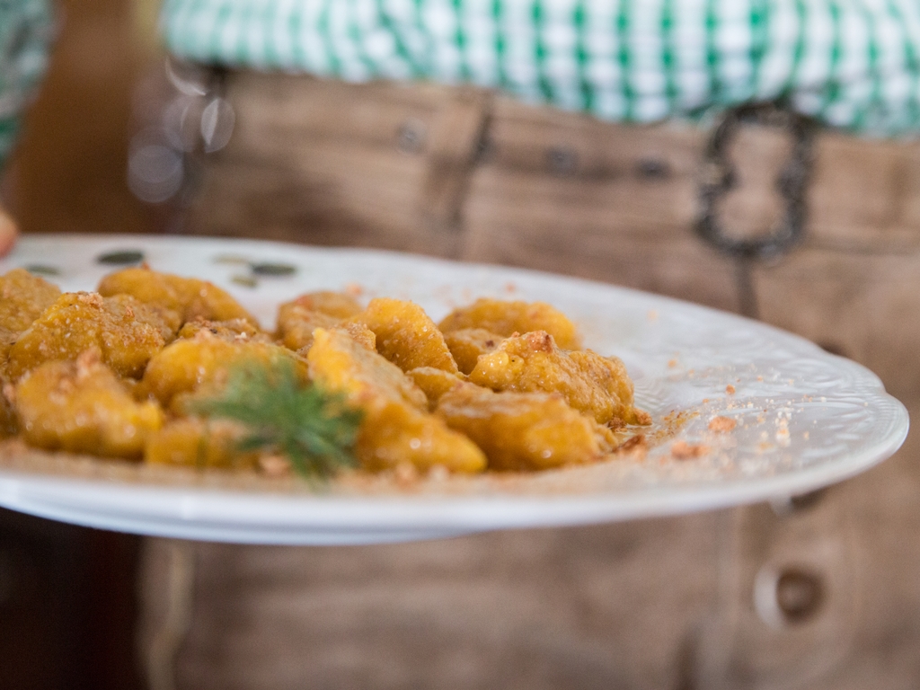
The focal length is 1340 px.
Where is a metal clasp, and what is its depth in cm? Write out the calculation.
Location: (729, 181)
Opposite edges: (739, 309), (767, 103)
Apparent size = sqrt((767 - 739)^2 + (309 - 103)^2) = 208 px
Actual size: about 9.0 cm
Distance = focal length * actual size / apparent size = 1340 * 9.0 / 208 = 58.0 cm
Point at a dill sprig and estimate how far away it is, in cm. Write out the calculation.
Location: (288, 417)
Opposite edges: (225, 387), (352, 448)
Apparent size = sqrt((352 - 225)^2 + (448 - 387)^2) = 141 px
Actual size: about 3.3 cm
Distance = focal length * actual size / apparent size = 1340 * 3.3 / 141 = 31.4 cm
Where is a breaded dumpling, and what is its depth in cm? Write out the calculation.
Location: (561, 376)
Opposite edges: (482, 356), (646, 415)
Apparent size = sqrt((646 - 482)^2 + (415 - 356)^2) = 174 px
Actual size: about 4.9 cm
Distance = focal length * actual size / apparent size = 1340 * 4.9 / 174 = 37.7 cm
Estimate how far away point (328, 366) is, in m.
0.336
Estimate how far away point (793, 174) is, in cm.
57.7
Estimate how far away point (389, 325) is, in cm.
39.5
